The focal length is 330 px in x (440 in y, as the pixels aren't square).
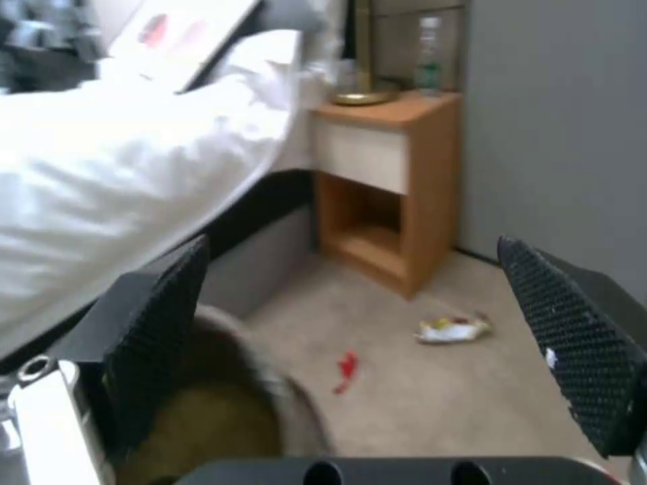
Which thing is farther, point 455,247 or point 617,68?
point 455,247

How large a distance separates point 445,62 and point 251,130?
0.603m

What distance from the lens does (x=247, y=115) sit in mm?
842

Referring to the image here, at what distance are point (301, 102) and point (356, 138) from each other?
218 millimetres

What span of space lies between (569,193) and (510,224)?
17.7cm

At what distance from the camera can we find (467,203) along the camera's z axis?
1101 millimetres

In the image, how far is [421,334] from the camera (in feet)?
2.924

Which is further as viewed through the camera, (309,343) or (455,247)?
(455,247)

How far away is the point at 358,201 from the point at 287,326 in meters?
0.523

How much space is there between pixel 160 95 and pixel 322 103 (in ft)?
1.602

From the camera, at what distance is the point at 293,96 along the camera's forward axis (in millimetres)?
979

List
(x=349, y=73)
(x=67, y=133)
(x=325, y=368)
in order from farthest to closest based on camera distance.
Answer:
(x=349, y=73), (x=325, y=368), (x=67, y=133)

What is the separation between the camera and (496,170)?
3.258 feet

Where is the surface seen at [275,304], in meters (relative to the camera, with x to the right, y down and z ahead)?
(-0.158, 0.154, 1.099)

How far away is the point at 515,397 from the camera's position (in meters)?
0.739

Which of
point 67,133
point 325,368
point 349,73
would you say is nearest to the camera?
point 67,133

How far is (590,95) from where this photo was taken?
2.526 feet

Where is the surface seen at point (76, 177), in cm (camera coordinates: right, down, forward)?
(-47.2, -9.4, 62.3)

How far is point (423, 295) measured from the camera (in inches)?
40.87

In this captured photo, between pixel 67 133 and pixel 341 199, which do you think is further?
pixel 341 199

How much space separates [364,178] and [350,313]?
315mm

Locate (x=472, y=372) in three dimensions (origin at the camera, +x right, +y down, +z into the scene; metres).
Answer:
(0.367, 0.239, 0.804)

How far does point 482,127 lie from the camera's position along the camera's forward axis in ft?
3.199
